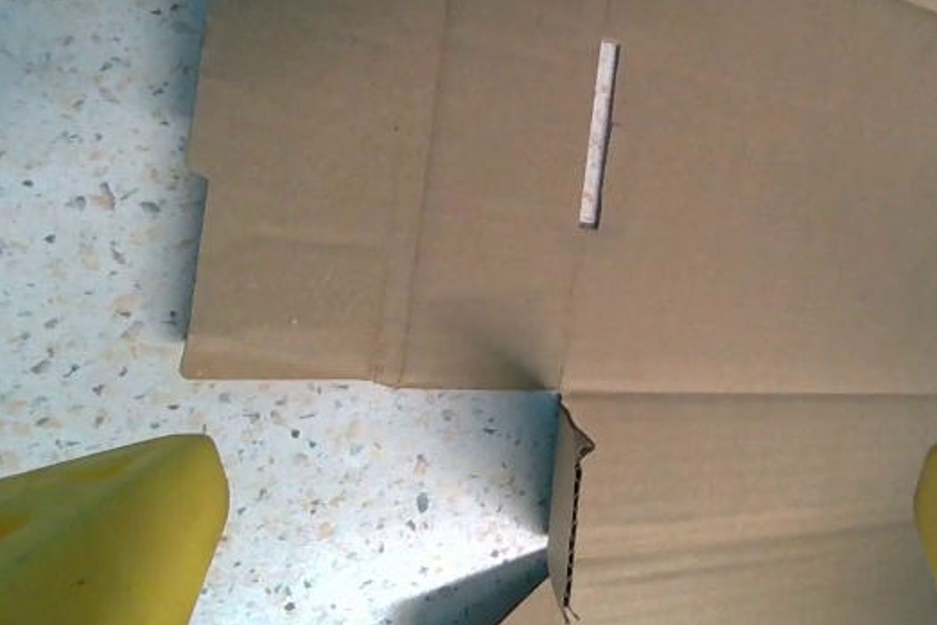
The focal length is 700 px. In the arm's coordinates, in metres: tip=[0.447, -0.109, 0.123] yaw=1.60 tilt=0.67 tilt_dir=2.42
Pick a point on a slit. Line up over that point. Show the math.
Slit: pixel (607, 56)
Where the gripper would land: (379, 348)
Gap right in the picture: about 0.070 m
Gap up in the picture: about 0.086 m
Picture right, in the arm's axes = (cos(yaw), sin(yaw)) = (cos(1.60), sin(1.60)) = (-0.029, 1.000)
Picture up, in the arm's axes = (-sin(yaw), cos(yaw)) = (-1.000, -0.029)
Move = gap right * picture right + gap up * picture up = 0.070 * (-0.029, 1.000) + 0.086 * (-1.000, -0.029) = (-0.088, 0.068) m
New position = tip + move = (0.447, -0.109) + (-0.088, 0.068) = (0.359, -0.041) m
Length of the move = sqrt((-0.088)^2 + 0.068^2) = 0.111 m
Lined up to begin with (within 0.02 m)? 0.111 >= 0.02, so no
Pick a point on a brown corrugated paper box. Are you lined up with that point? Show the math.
Brown corrugated paper box: pixel (855, 259)
Where the gripper would land: (379, 348)
Gap right in the picture: about 0.182 m
Gap up in the picture: about 0.021 m
Picture right, in the arm's axes = (cos(yaw), sin(yaw)) = (cos(1.60), sin(1.60)) = (-0.029, 1.000)
Picture up, in the arm's axes = (-sin(yaw), cos(yaw)) = (-1.000, -0.029)
Move = gap right * picture right + gap up * picture up = 0.182 * (-0.029, 1.000) + 0.021 * (-1.000, -0.029) = (-0.026, 0.181) m
New position = tip + move = (0.447, -0.109) + (-0.026, 0.181) = (0.421, 0.072) m
Length of the move = sqrt((-0.026)^2 + 0.181^2) = 0.183 m
Lined up (within 0.02 m)? 0.183 >= 0.02, so no
